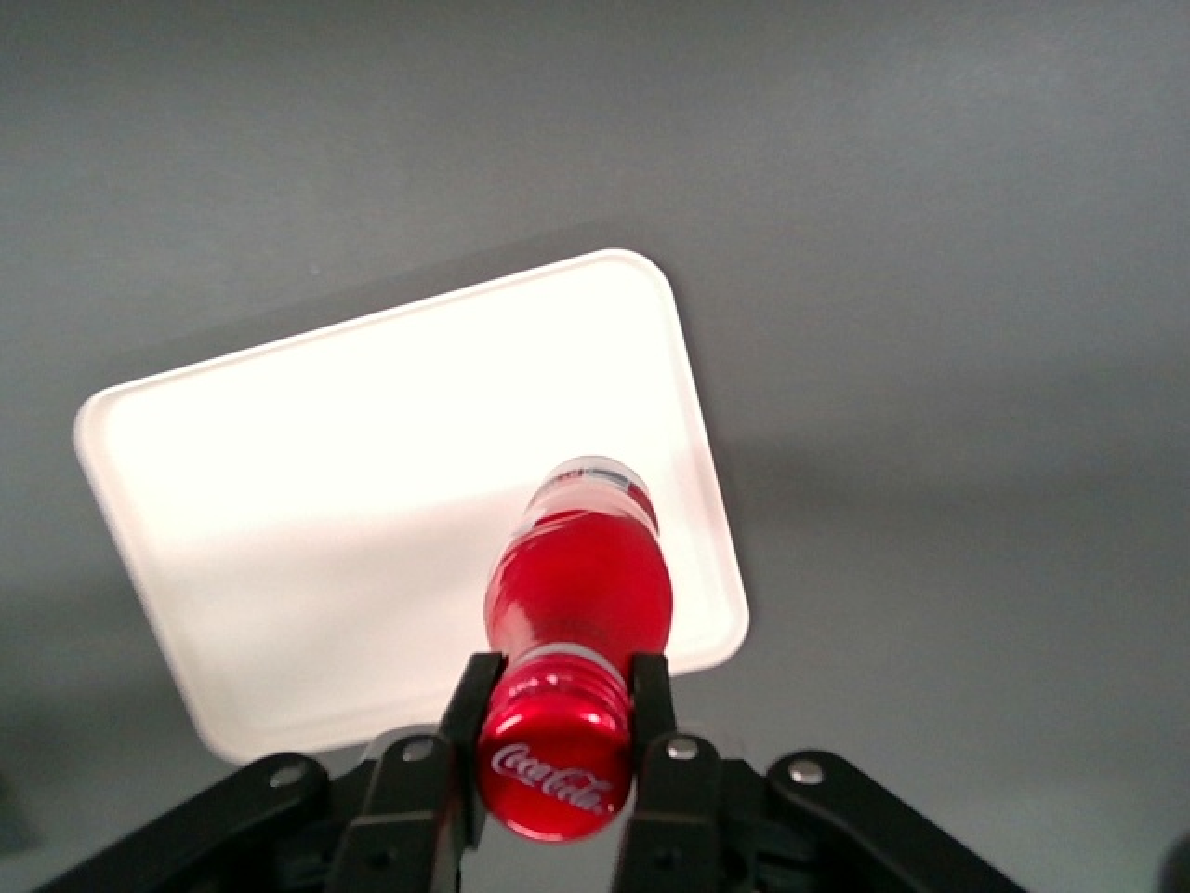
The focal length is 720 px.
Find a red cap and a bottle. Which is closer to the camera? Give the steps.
Red cap: pixel (555, 739), depth: about 12.6 cm
Bottle: pixel (581, 596), depth: about 17.5 cm
Comparison: 12.6 < 17.5
Closer to the camera: red cap
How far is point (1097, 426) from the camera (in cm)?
43.9
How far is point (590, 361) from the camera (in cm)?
43.6
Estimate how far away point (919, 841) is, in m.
0.085
